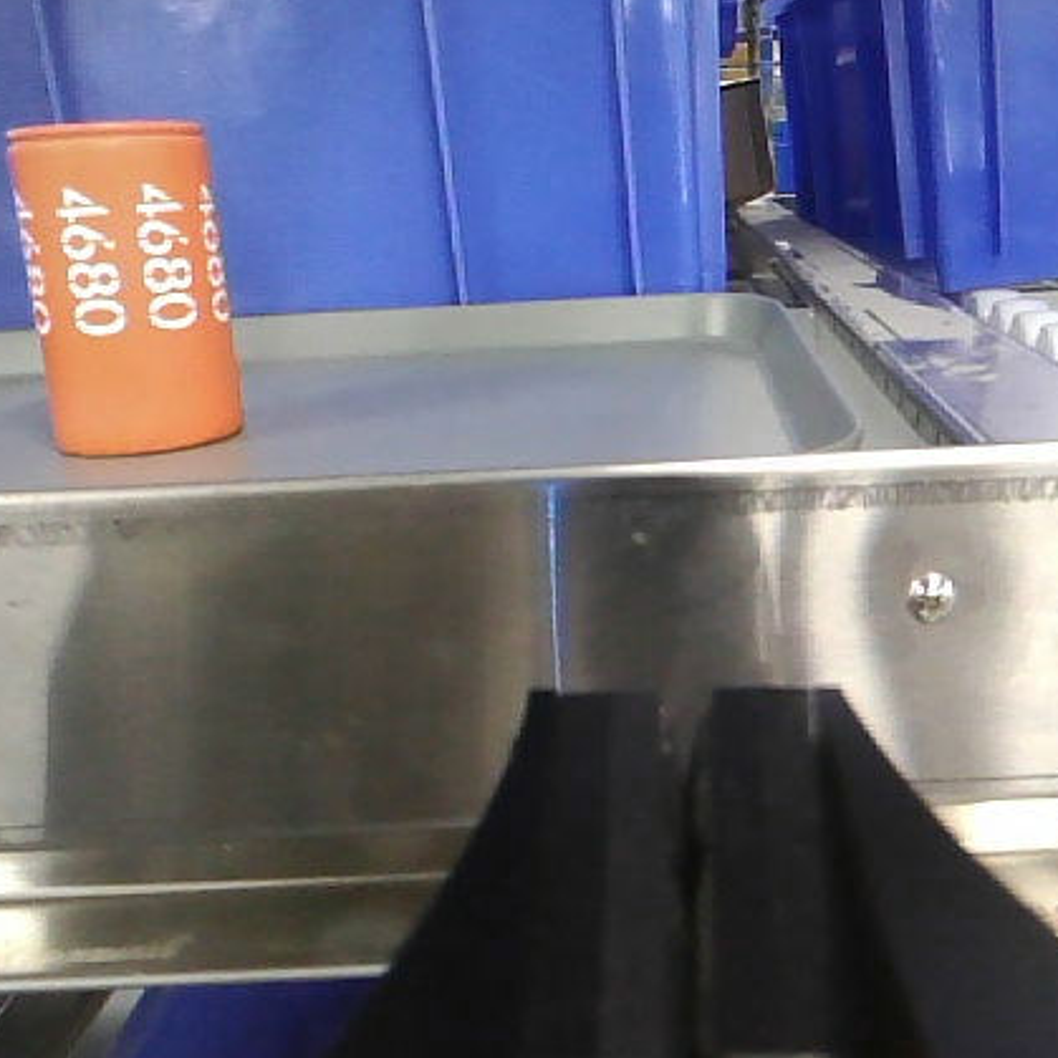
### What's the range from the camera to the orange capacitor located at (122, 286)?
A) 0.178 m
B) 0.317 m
B) 0.317 m

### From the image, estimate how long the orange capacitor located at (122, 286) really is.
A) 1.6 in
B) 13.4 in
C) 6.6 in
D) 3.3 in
D) 3.3 in

